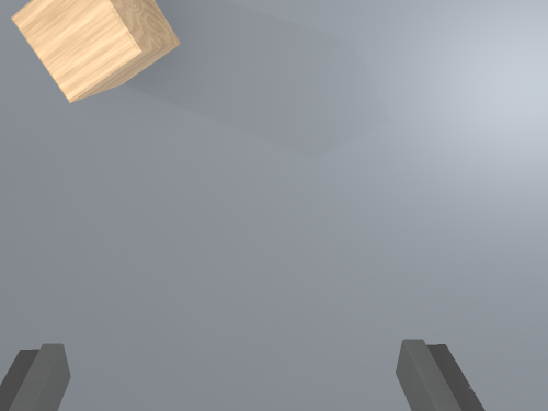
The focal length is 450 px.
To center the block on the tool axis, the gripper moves 5.6 cm to the left and 8.3 cm up.
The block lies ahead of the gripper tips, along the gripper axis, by 9.8 cm.
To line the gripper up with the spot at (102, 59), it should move 5.4 cm to the left and 7.1 cm up.
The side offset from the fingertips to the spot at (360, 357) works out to 8.6 cm to the right.
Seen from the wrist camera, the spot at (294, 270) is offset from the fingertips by 4.0 cm to the right.
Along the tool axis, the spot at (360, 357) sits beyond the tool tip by 12.1 cm.
